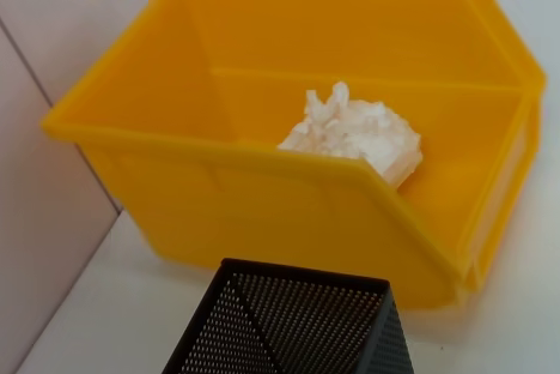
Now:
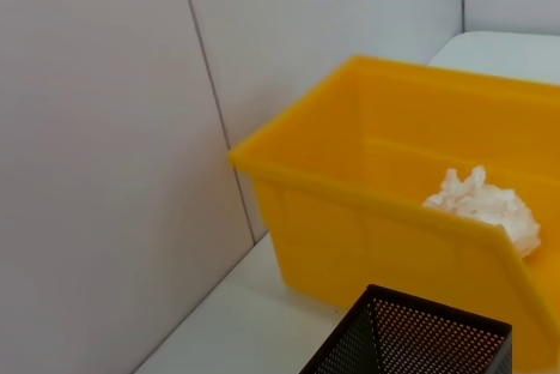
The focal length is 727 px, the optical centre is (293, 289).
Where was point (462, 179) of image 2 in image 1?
[324, 100]
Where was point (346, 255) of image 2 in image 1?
[209, 216]
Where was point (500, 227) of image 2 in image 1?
[363, 160]
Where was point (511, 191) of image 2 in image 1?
[380, 104]
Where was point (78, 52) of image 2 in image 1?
out of view
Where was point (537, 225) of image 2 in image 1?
[417, 137]
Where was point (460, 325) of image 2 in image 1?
[334, 288]
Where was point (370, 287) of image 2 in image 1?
[225, 262]
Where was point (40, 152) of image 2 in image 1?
out of view
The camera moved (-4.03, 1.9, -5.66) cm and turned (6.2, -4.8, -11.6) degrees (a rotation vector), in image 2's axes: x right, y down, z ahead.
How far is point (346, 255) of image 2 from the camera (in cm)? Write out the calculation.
In image 1: (209, 216)
Lens distortion: small
Corrected for the turn = (209, 216) rotated by (-6.2, 4.8, 11.6) degrees = (279, 286)
Parallax in x = 279 − 346 = -67 px
Pixels from centre = 279 − 293 = -14 px
Depth = (focal length × move right − pixels from centre × move ahead) ÷ parallax = (727 × (-4.03) − (-14) × (-5.66)) ÷ (-67) = (-2929.81 − 79.24) ÷ (-67) = -3009.05 ÷ (-67) = 44.9 cm
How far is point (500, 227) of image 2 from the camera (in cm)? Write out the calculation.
In image 1: (363, 160)
Lens distortion: small
Corrected for the turn = (363, 160) rotated by (-6.2, 4.8, 11.6) degrees = (440, 261)
Parallax in x = 440 − 500 = -60 px
Pixels from centre = 440 − 293 = 147 px
Depth = (focal length × move right − pixels from centre × move ahead) ÷ parallax = (727 × (-4.03) − 147 × (-5.66)) ÷ (-60) = (-2929.81 − (-832.02)) ÷ (-60) = -2097.79 ÷ (-60) = 35.0 cm
